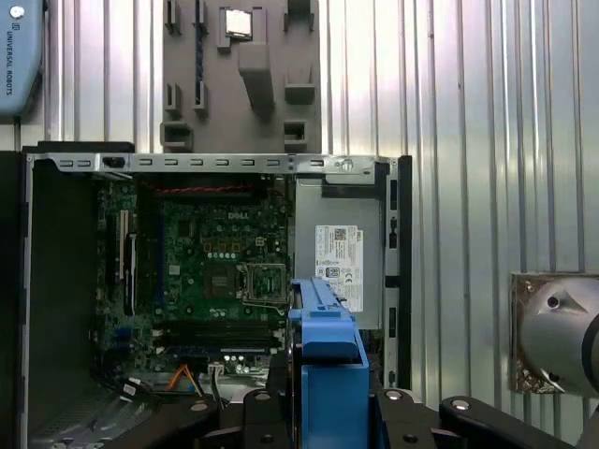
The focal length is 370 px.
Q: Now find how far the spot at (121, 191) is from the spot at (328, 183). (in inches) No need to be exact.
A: 12 in
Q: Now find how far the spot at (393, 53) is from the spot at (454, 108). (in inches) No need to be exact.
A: 4 in
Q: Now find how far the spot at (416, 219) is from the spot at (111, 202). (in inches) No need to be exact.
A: 16 in
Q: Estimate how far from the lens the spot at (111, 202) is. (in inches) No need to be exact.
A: 19 in
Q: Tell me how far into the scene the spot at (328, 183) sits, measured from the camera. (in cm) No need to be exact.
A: 33 cm
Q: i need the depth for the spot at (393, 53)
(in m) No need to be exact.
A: 0.50 m
